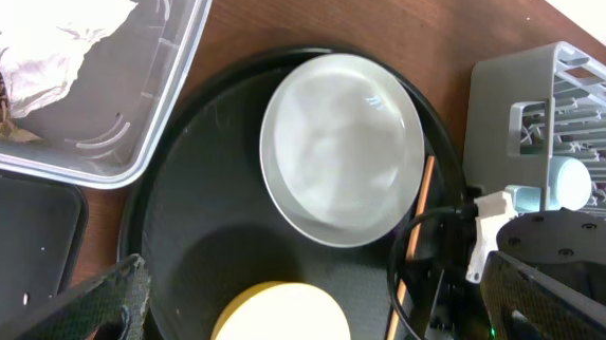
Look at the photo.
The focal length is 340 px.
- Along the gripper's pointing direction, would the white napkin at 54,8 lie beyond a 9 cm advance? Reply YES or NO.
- YES
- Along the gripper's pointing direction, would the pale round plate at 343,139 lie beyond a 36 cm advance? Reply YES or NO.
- NO
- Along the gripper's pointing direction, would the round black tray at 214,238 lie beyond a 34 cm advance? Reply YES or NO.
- NO
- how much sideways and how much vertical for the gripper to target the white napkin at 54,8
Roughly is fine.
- left by 17 cm, up by 6 cm
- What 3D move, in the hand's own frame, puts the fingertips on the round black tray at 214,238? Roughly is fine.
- left by 9 cm, down by 12 cm, forward by 16 cm
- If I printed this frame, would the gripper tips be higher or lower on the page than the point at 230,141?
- lower
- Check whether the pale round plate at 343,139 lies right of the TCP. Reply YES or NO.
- YES
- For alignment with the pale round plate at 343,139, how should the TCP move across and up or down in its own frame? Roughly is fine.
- right by 2 cm, down by 7 cm
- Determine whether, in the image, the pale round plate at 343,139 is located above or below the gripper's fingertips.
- above
